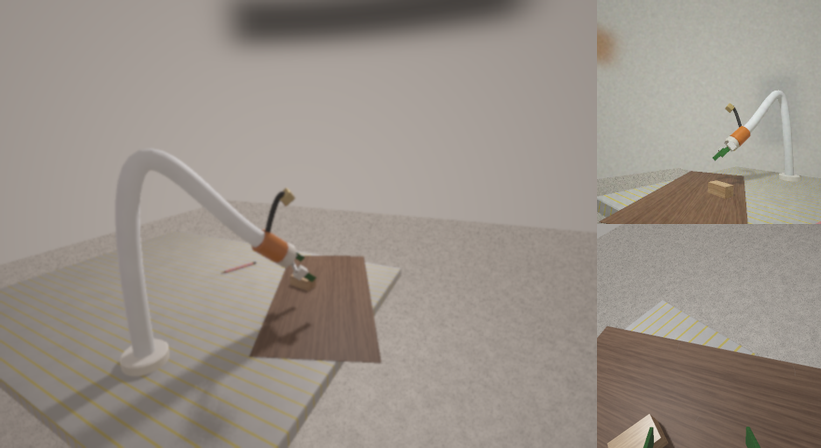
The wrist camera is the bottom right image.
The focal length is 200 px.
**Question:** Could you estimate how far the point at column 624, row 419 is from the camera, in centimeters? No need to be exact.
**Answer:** 30

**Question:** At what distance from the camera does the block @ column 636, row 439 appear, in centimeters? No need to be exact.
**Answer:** 25

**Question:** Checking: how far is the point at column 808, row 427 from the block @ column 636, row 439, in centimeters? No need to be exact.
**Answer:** 22

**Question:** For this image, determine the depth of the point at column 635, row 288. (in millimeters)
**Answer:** 2347

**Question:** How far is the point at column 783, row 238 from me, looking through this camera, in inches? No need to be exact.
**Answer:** 94

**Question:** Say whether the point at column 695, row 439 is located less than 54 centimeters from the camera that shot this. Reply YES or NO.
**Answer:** YES

